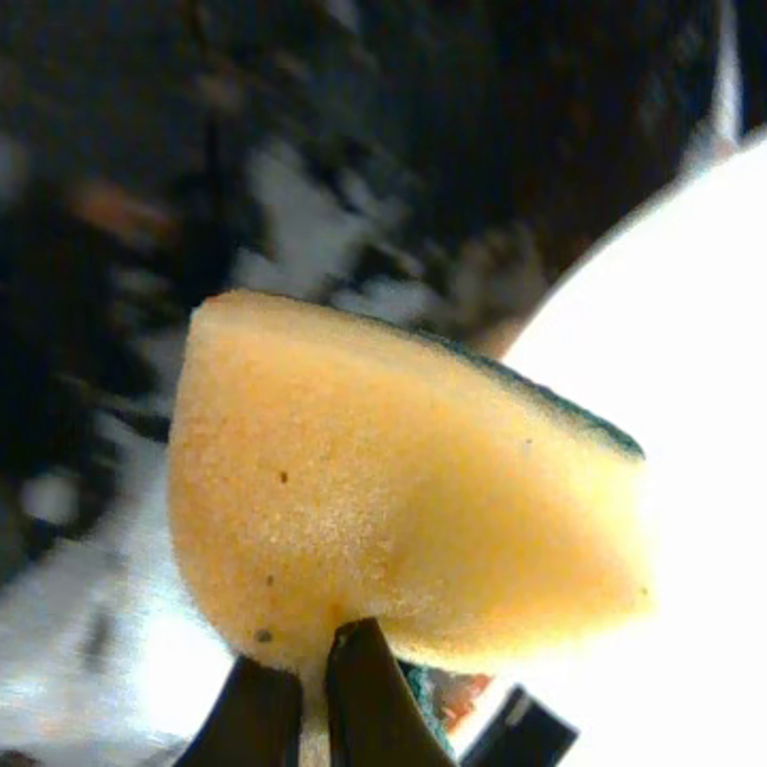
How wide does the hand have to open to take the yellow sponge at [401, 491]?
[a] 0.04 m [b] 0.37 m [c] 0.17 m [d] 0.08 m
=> a
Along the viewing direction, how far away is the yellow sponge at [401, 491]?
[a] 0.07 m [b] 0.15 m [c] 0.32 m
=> a
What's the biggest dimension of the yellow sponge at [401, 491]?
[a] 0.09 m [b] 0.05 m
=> b
